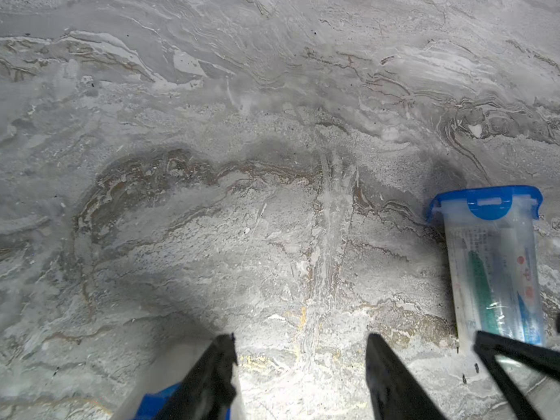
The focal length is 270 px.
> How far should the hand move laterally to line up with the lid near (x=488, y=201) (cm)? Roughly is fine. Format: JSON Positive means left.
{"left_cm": -18}
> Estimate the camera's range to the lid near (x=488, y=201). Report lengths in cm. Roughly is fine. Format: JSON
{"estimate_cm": 25}
